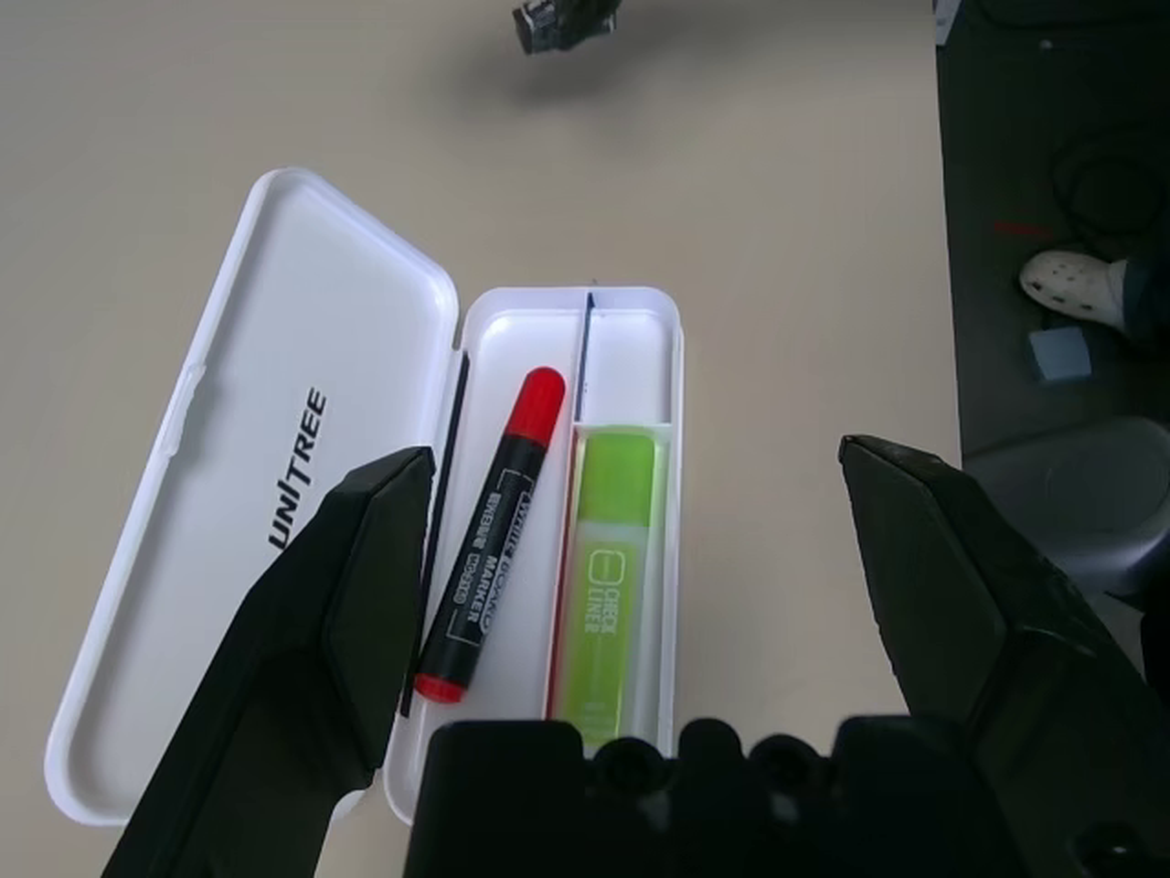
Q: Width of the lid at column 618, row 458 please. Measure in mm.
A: 25 millimeters
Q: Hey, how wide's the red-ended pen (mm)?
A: 17 millimeters
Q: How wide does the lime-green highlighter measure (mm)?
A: 25 millimeters
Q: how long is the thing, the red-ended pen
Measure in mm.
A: 124 millimeters
